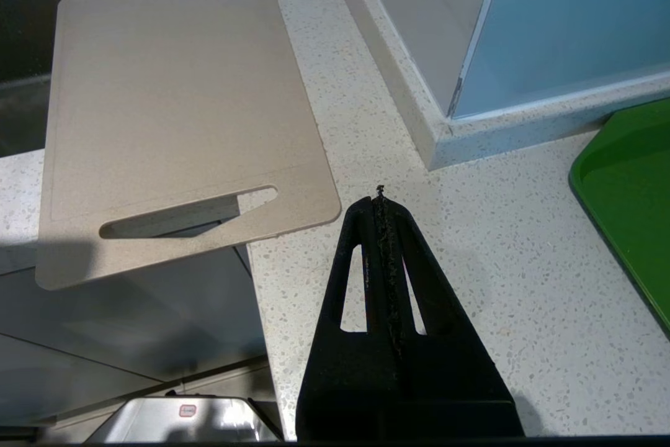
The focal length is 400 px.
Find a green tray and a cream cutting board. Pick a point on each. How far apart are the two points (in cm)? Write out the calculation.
Green tray: at (665, 218), depth ≈ 34.7 cm
Cream cutting board: at (176, 123), depth ≈ 36.7 cm
Gap in the image plane ≈ 44.3 cm
Depth gap = 36.7 - 34.7 = 2.0 cm
Total distance = √(gap in the image plane² + depth gap²) = √(44.3² + 2.0²) = 44.3 cm
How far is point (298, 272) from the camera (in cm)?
32.7
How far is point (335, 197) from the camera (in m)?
0.35
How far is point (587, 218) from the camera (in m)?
0.35
